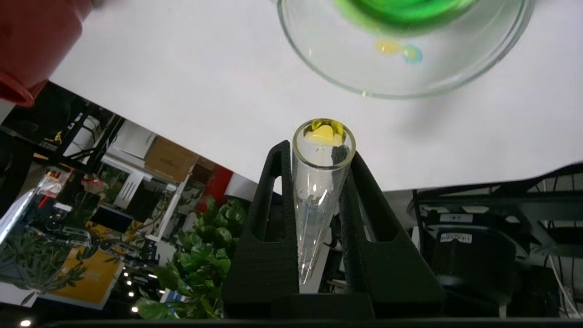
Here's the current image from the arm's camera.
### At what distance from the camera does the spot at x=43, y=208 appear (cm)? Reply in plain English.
224.3 centimetres from the camera.

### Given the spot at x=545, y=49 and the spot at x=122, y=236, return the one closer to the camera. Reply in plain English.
The spot at x=545, y=49 is closer.

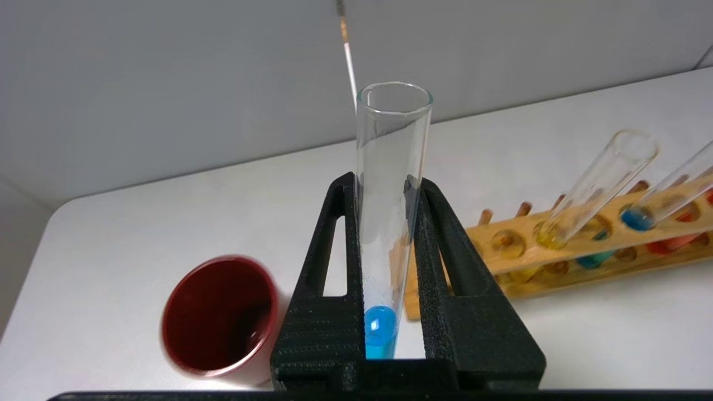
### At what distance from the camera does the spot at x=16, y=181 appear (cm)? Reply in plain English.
41.3 centimetres from the camera.

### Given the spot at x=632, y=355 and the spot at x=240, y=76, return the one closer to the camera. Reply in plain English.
The spot at x=632, y=355 is closer.

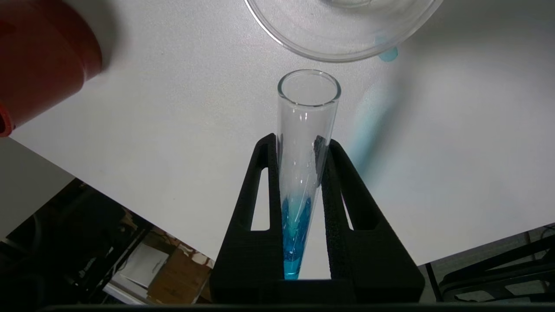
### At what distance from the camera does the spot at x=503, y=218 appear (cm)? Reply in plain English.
20.7 centimetres from the camera.

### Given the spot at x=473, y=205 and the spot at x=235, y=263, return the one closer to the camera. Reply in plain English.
The spot at x=235, y=263 is closer.

